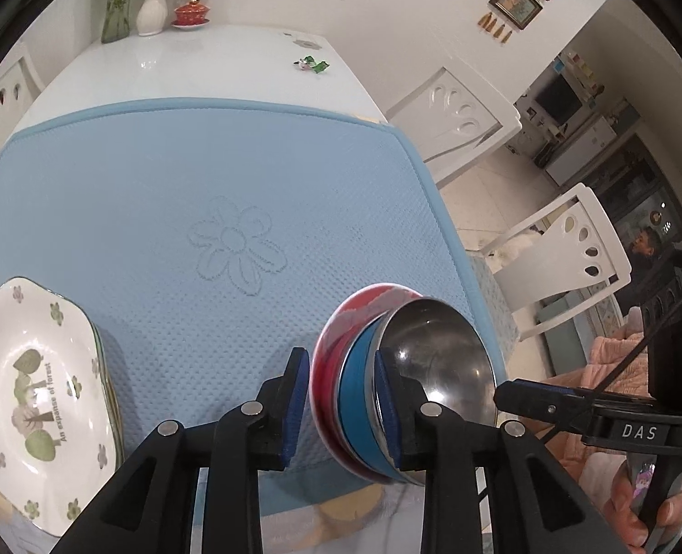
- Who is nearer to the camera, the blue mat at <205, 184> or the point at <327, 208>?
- the blue mat at <205, 184>
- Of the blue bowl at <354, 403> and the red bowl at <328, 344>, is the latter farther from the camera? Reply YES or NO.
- YES
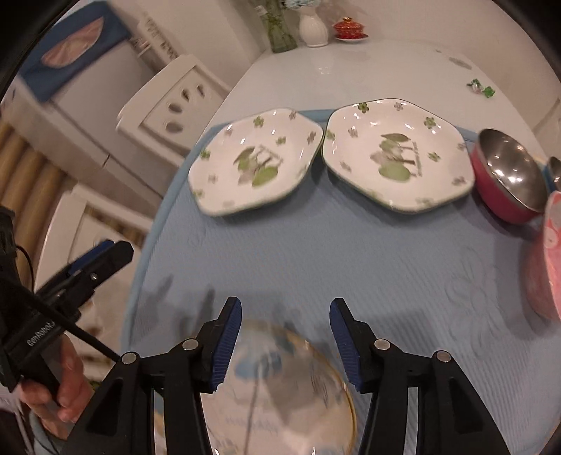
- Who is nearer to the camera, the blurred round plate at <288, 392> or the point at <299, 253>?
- the blurred round plate at <288, 392>
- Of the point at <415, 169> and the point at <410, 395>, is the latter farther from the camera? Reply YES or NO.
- NO
